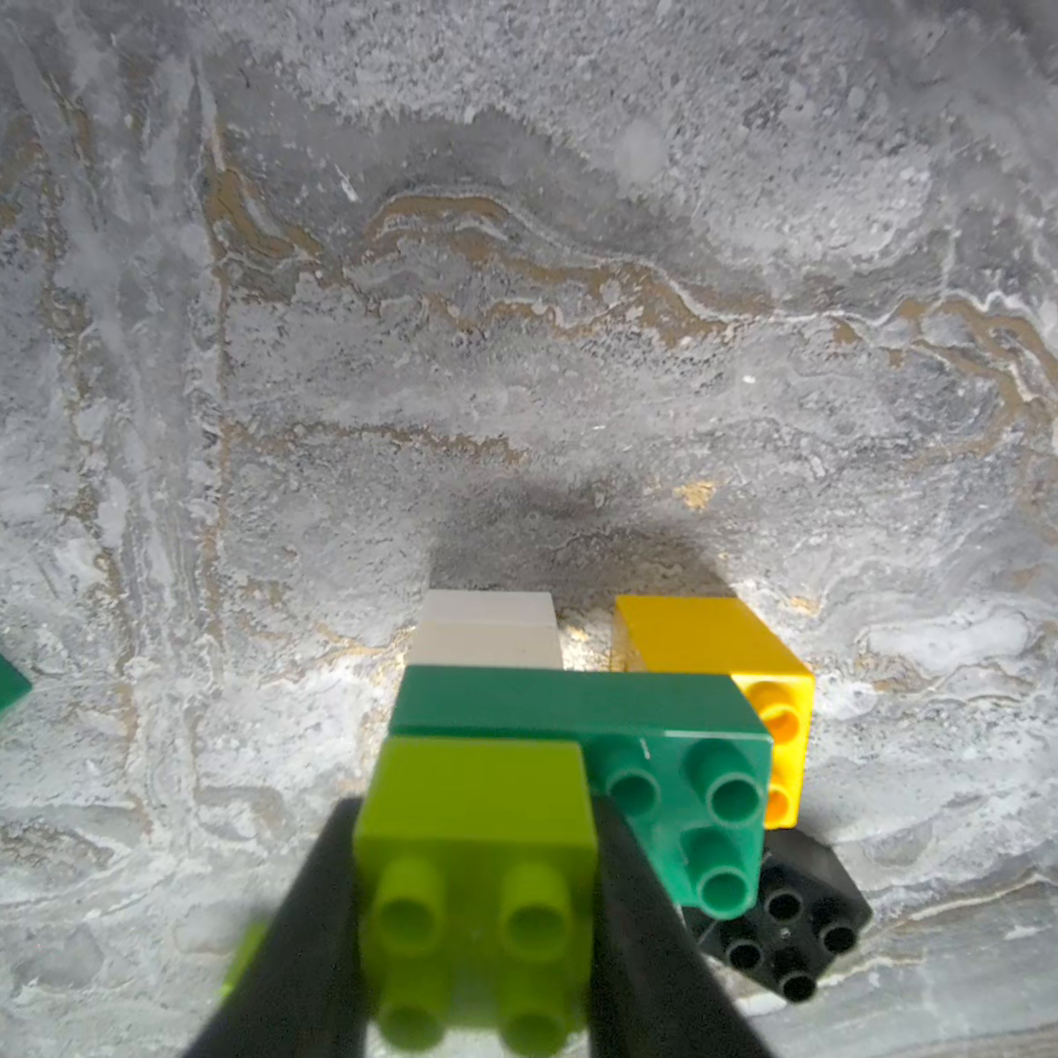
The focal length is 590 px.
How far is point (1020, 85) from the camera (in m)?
0.11
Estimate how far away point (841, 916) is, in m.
0.13
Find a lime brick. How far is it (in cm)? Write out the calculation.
Pixel: (472, 839)
Opposite edges: (360, 890), (592, 900)
Apparent size = √((592 − 360)² + (900 − 890)²) = 232 px
True size ≈ 2.9 cm
Distance = focal length × true size ÷ apparent size = 590 × 2.9 ÷ 232 = 7.4 cm
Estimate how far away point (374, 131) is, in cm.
11.8
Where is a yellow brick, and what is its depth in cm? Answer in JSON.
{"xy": [713, 637], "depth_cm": 12.1}
